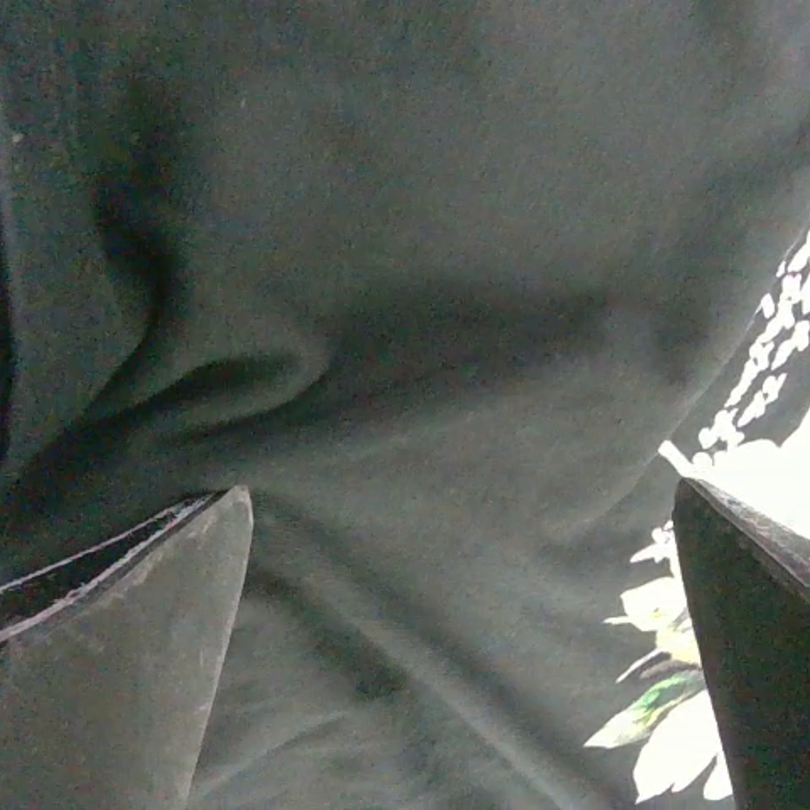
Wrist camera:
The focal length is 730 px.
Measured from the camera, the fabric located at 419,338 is 0.15 metres away.
